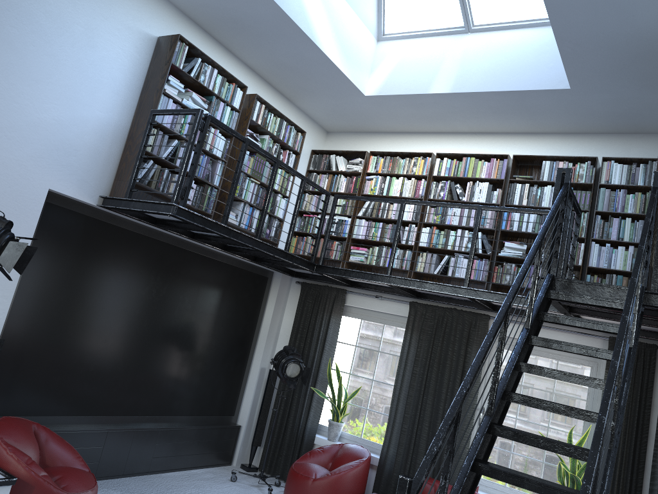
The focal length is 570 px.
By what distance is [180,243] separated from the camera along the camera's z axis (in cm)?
605

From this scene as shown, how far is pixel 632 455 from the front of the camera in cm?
511

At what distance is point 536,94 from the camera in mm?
5650

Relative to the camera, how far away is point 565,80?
5428 millimetres

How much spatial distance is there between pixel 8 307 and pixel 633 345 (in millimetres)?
4403

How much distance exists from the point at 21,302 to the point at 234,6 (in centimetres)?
320

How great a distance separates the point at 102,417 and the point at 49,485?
5.70 ft

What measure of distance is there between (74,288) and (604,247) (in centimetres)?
499

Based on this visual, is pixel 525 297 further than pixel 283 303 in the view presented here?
No

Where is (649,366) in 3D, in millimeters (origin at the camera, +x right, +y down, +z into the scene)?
(2966, 1312, 5261)

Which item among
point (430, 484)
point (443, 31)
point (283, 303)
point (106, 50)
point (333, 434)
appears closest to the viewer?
point (106, 50)

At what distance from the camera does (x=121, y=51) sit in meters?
5.10

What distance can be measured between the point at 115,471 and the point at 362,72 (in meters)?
4.89

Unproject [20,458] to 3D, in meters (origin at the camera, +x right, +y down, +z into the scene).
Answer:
(-2.01, 1.53, 3.71)

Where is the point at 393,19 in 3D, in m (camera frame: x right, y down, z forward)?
(0.73, -2.31, 6.45)

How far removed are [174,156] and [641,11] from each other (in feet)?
13.3

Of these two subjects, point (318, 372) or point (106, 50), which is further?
point (318, 372)

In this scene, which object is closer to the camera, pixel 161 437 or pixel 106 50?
pixel 106 50

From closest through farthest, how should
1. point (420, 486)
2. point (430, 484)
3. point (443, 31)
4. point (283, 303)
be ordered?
point (420, 486) < point (430, 484) < point (443, 31) < point (283, 303)

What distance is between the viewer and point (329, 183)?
745cm

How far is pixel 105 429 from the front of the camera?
5.36 metres

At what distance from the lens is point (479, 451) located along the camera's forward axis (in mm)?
2836

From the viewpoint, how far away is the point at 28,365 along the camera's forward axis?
15.6 ft
